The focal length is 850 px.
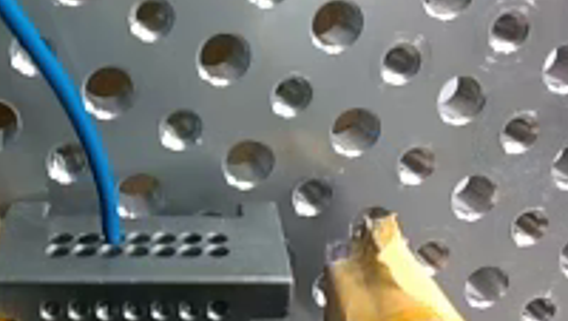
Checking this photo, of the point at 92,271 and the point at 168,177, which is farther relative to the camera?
the point at 168,177

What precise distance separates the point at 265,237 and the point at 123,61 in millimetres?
39

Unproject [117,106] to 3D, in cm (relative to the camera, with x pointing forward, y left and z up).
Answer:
(14.1, 2.8, 0.9)

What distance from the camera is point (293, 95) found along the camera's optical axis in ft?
0.498

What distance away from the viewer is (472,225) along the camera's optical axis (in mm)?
171

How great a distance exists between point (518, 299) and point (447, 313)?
0.069m

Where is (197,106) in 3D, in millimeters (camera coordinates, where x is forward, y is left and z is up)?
(145, 15, 9)

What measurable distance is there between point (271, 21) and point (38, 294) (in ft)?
0.199

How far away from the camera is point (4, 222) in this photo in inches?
5.12

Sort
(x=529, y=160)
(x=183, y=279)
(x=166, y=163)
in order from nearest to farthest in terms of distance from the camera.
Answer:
(x=183, y=279) < (x=166, y=163) < (x=529, y=160)

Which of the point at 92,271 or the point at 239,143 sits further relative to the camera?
the point at 239,143

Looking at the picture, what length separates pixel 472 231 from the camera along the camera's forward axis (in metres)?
0.171

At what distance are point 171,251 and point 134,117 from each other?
3.3 cm

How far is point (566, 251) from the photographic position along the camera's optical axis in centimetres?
18.4

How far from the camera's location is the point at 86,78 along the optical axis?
137 mm

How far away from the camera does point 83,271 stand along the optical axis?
112 mm

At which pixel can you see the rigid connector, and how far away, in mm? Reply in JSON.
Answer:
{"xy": [137, 265], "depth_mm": 114}

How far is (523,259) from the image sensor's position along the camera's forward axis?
177mm
